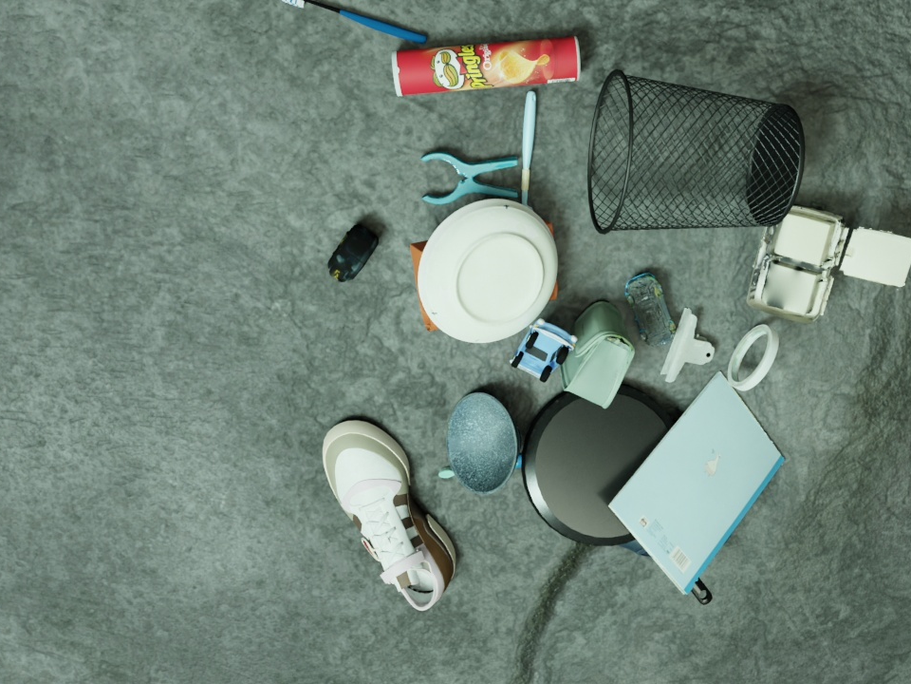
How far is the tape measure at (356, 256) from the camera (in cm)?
108.0
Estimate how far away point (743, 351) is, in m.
1.151
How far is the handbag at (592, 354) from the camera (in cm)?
112.4
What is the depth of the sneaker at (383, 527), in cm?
119.4
